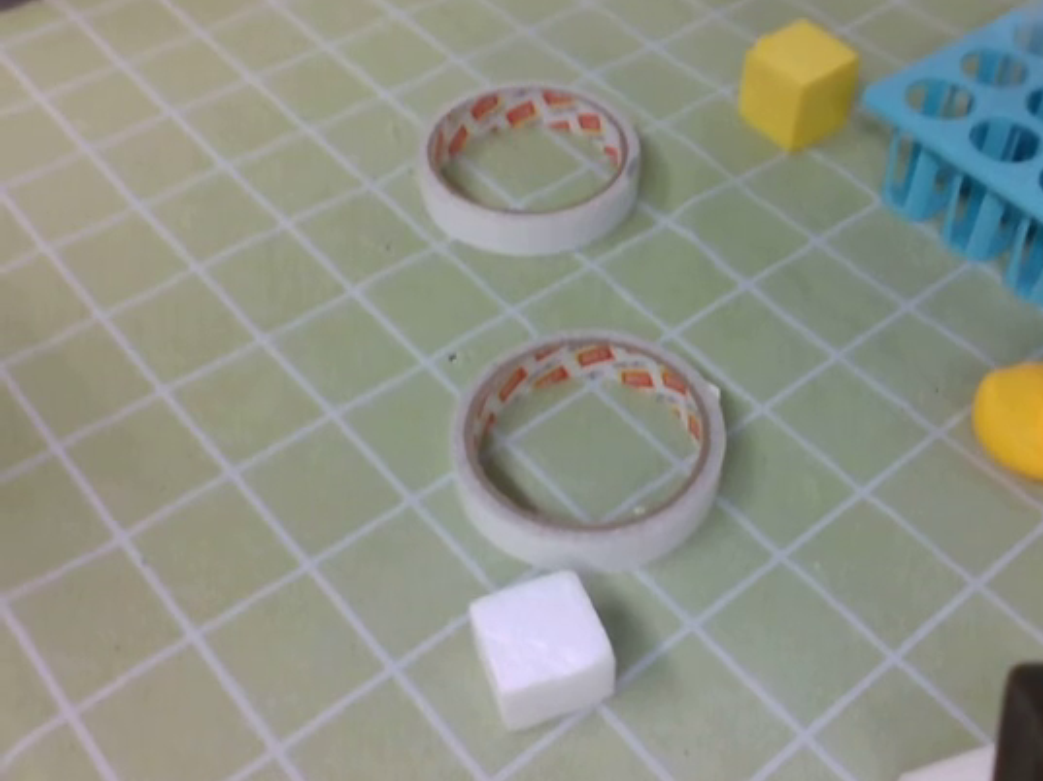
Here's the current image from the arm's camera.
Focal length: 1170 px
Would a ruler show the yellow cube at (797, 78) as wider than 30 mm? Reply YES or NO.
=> YES
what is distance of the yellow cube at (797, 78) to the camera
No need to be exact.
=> About 52 cm
